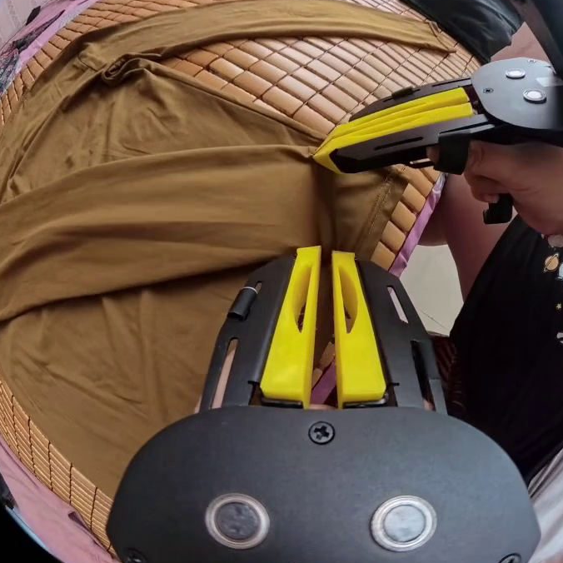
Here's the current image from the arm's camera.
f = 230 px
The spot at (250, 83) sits 19 cm from the camera.
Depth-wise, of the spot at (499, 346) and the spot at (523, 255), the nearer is the spot at (523, 255).
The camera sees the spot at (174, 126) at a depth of 19 cm.
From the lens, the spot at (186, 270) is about 18 cm away.
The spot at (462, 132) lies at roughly 7 cm from the camera.
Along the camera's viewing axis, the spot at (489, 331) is 19 cm out.
